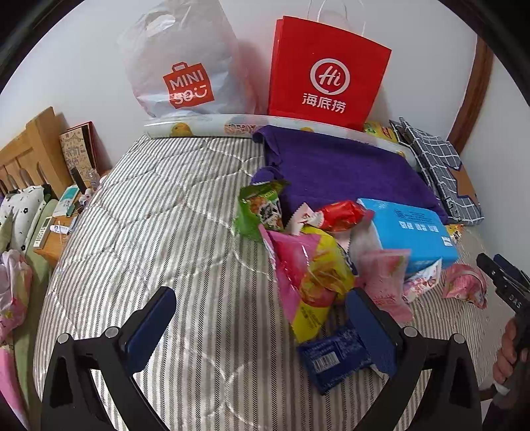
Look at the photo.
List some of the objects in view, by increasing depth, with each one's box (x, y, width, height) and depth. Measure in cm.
- blue tissue pack: [297, 323, 75, 72]; 13.8 cm
- pink snack packet: [358, 250, 55, 73]; 14.7 cm
- pink yellow snack bag: [258, 225, 96, 118]; 15.2 cm
- pink snack packet: [258, 224, 79, 119]; 15.9 cm
- green snack bag: [234, 180, 53, 61]; 17.0 cm
- red snack packet: [306, 200, 60, 32]; 17.4 cm
- blue tissue pack: [349, 198, 109, 77]; 18.4 cm
- purple towel: [252, 125, 196, 99]; 32.8 cm

